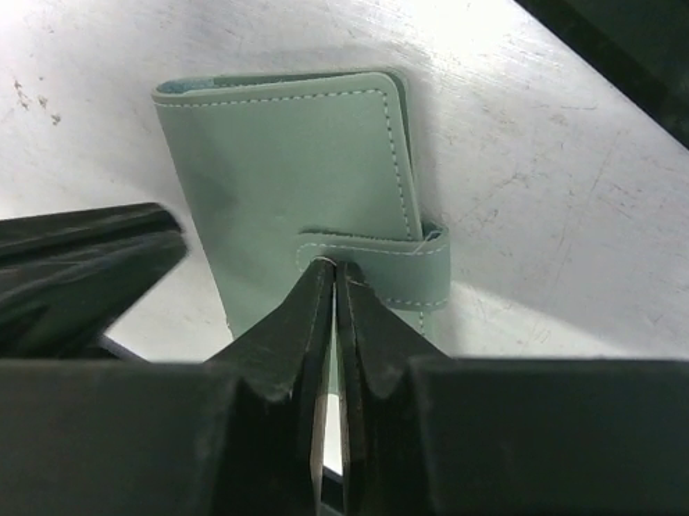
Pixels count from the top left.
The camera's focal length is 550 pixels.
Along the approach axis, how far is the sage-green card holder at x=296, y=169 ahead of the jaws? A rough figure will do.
Approx. 2 centimeters.
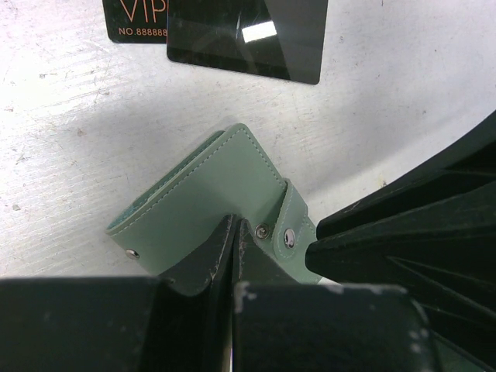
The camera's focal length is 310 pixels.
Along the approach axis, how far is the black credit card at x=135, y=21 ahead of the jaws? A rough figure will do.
Approx. 5 centimeters.
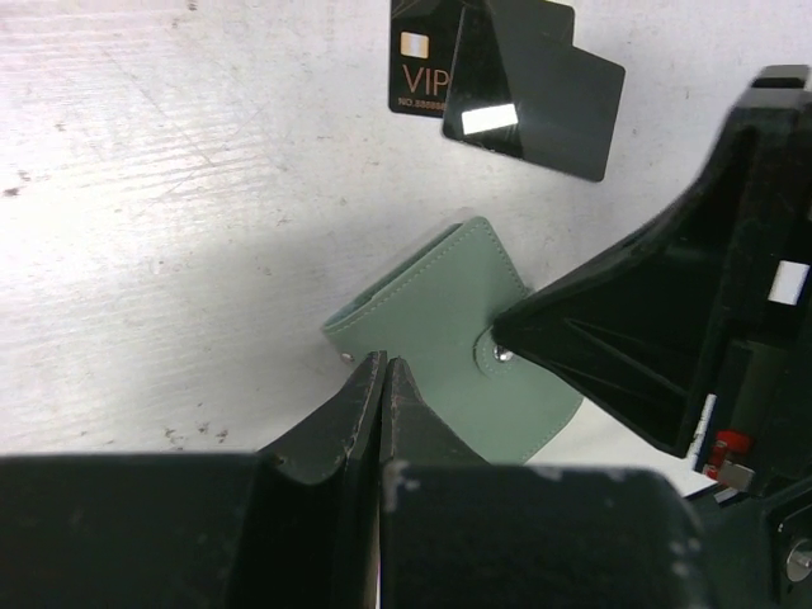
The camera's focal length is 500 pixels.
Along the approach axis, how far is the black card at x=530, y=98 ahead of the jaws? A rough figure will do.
Approx. 13 centimeters.
